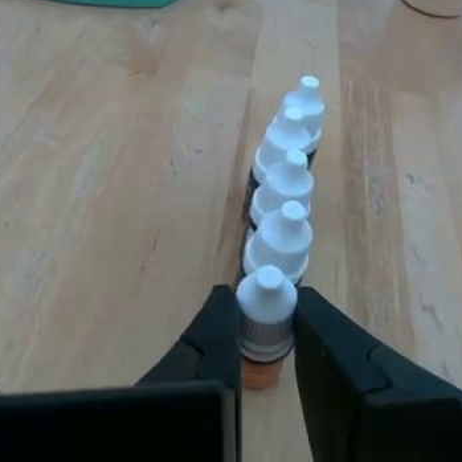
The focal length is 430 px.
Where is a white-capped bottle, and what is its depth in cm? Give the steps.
Pixel: (278, 245)
Opposite edges: (253, 233), (310, 245)
Apparent span = √((310 − 253)² + (245 − 233)²) = 58 px
Real span ≈ 1.5 cm
Distance = focal length × real span / apparent span = 430 × 1.5 / 58 = 11.1 cm
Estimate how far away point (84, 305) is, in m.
0.14
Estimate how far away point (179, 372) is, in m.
0.06
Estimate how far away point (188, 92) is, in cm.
20.9
